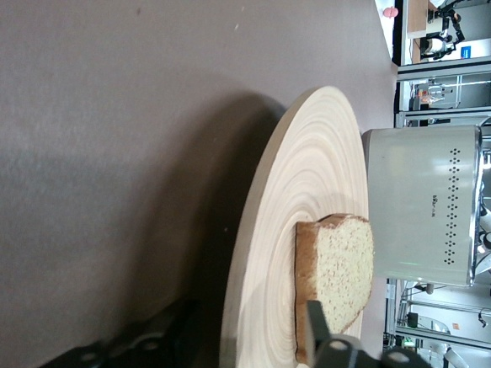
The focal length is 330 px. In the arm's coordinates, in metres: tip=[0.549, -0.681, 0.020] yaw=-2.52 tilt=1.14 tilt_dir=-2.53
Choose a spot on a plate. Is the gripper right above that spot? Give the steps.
Plate: pixel (286, 253)
Going straight down, the gripper lands at: (251, 329)
Offset right in the image ≈ 0.048 m
Offset up in the image ≈ 0.027 m
Image right, in the arm's axes = (cos(yaw), sin(yaw)) = (cos(-2.52), sin(-2.52)) = (-0.813, -0.582)
Image up, in the arm's axes = (-sin(yaw), cos(yaw)) = (0.582, -0.813)
Move = offset right × image right + offset up × image up = 0.048 × (-0.813, -0.582) + 0.027 × (0.582, -0.813) = (-0.023, -0.050) m
Target = tip + move = (0.549, -0.681) + (-0.023, -0.050) = (0.526, -0.731) m
Length of the move = √((-0.023)² + (-0.050)²) = 0.055 m
Lined up (within 0.02 m)? 0.055 ≥ 0.02, so no
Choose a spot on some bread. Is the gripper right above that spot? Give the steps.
Bread: pixel (344, 262)
Going straight down, the gripper lands at: (251, 329)
Offset right in the image ≈ 0.114 m
Offset up in the image ≈ 0.007 m
Image right, in the arm's axes = (cos(yaw), sin(yaw)) = (cos(-2.52), sin(-2.52)) = (-0.813, -0.582)
Image up, in the arm's axes = (-sin(yaw), cos(yaw)) = (0.582, -0.813)
Move = offset right × image right + offset up × image up = 0.114 × (-0.813, -0.582) + 0.007 × (0.582, -0.813) = (-0.089, -0.072) m
Target = tip + move = (0.549, -0.681) + (-0.089, -0.072) = (0.460, -0.753) m
Length of the move = √((-0.089)² + (-0.072)²) = 0.114 m
Lined up (within 0.02 m)? 0.114 ≥ 0.02, so no
